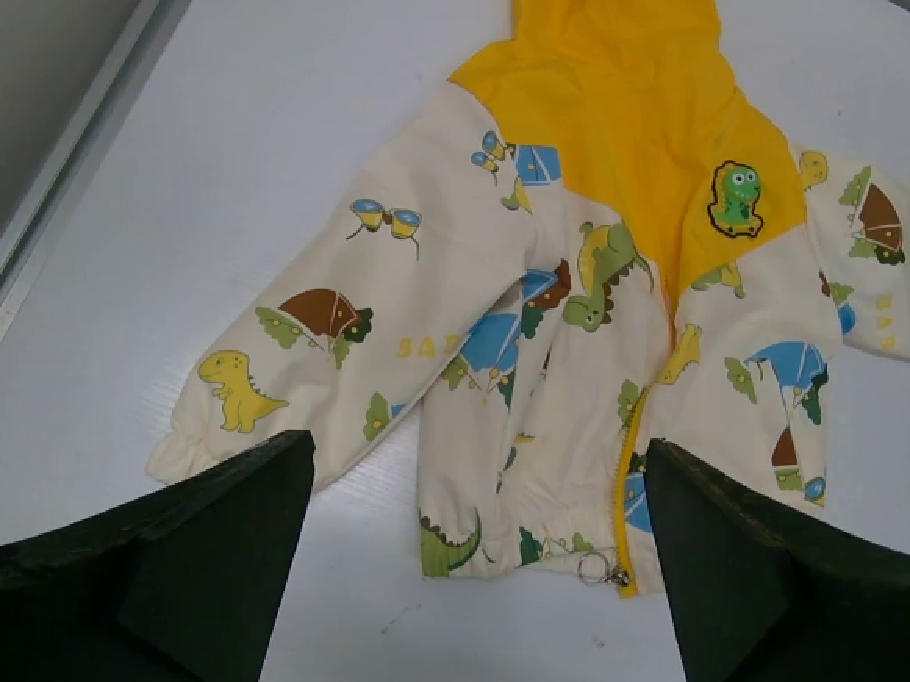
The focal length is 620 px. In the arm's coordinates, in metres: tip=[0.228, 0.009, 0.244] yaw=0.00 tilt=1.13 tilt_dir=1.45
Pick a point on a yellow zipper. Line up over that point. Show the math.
Yellow zipper: pixel (630, 590)
Going straight down, the gripper lands at: (396, 494)
Gap right in the image ≈ 0.149 m
Gap up in the image ≈ -0.057 m
Image right, in the arm's axes = (cos(yaw), sin(yaw)) = (cos(0.00), sin(0.00)) = (1.000, 0.000)
Image up, in the arm's axes = (-sin(yaw), cos(yaw)) = (0.000, 1.000)
Move = gap right · image right + gap up · image up = 0.149 · (1.000, 0.000) + (-0.057) · (0.000, 1.000) = (0.149, -0.057) m
Target = tip + move = (0.228, 0.009) + (0.149, -0.057) = (0.377, -0.048) m
Length of the move = √(0.149² + (-0.057)²) = 0.160 m
Lined up to begin with (within 0.02 m)? 0.160 ≥ 0.02, so no
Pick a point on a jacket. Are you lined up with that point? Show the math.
Jacket: pixel (591, 262)
Going straight down, the gripper lands at: (396, 494)
Gap right in the image ≈ 0.122 m
Gap up in the image ≈ 0.155 m
Image right, in the arm's axes = (cos(yaw), sin(yaw)) = (cos(0.00), sin(0.00)) = (1.000, 0.000)
Image up, in the arm's axes = (-sin(yaw), cos(yaw)) = (0.000, 1.000)
Move = gap right · image right + gap up · image up = 0.122 · (1.000, 0.000) + 0.155 · (0.000, 1.000) = (0.122, 0.155) m
Target = tip + move = (0.228, 0.009) + (0.122, 0.155) = (0.350, 0.164) m
Length of the move = √(0.122² + 0.155²) = 0.197 m
Lined up (within 0.02 m)? 0.197 ≥ 0.02, so no
